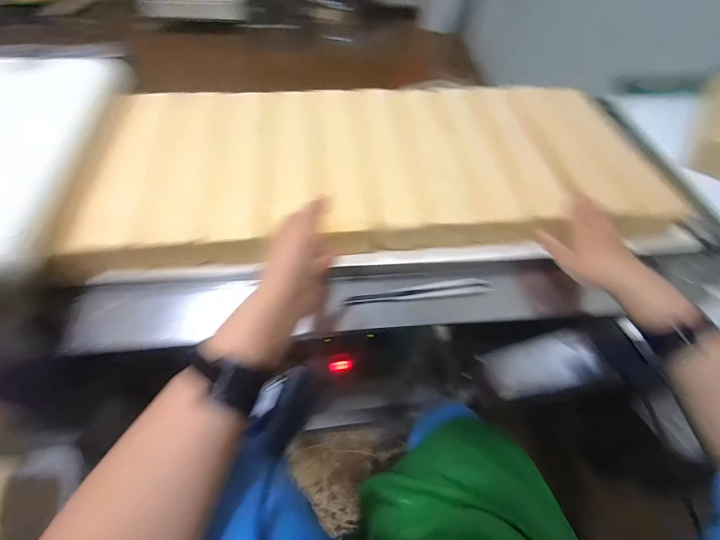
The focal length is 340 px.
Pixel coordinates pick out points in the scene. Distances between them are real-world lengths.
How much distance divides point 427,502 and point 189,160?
663mm

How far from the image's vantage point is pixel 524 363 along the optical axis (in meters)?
0.57

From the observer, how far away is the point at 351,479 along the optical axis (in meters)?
1.06

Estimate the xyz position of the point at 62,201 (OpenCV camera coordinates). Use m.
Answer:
(-0.396, -0.091, 0.459)

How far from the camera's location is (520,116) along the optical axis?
63.3 cm

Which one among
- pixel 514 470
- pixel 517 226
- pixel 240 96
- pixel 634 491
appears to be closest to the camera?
pixel 517 226

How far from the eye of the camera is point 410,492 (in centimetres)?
57.4

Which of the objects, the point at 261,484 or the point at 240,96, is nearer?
the point at 261,484

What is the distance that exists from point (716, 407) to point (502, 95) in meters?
0.58

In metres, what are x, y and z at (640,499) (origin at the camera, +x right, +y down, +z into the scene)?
(0.744, 0.611, 0.916)

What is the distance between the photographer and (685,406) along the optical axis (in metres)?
0.36

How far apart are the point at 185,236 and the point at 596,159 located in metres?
0.64

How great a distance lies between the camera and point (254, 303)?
0.29 m

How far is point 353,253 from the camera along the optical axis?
1.655ft

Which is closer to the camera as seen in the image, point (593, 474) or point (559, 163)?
point (559, 163)

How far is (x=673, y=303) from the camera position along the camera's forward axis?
1.202 ft

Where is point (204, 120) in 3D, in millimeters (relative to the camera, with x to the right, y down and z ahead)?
(-271, -259, 600)

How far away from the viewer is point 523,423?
1.12 metres

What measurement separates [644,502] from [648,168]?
903 millimetres

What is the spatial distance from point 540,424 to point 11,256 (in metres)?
1.29

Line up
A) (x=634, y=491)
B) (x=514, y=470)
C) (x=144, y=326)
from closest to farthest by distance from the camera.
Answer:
(x=144, y=326), (x=514, y=470), (x=634, y=491)

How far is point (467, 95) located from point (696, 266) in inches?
18.03

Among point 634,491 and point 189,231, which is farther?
point 634,491
